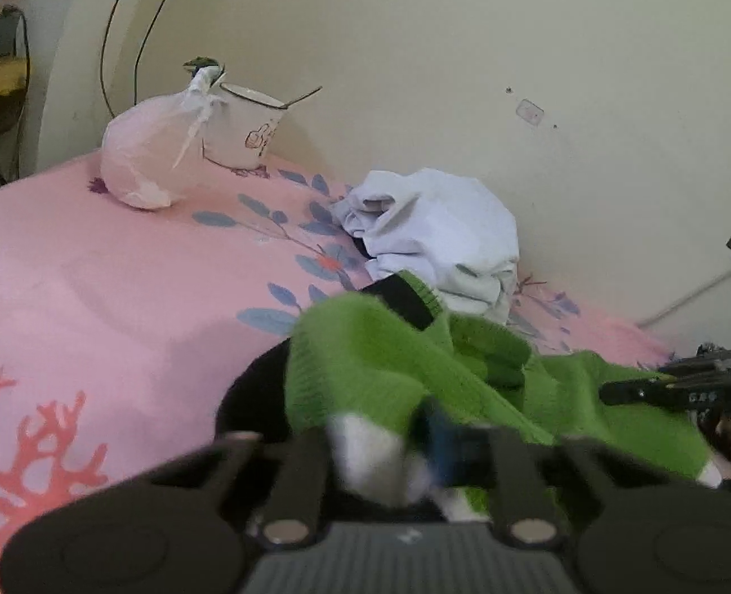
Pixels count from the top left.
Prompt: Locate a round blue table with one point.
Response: Round blue table not visible.

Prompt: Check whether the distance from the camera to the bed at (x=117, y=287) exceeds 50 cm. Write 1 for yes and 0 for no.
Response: 0

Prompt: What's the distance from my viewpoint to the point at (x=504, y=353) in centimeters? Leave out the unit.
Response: 29.0

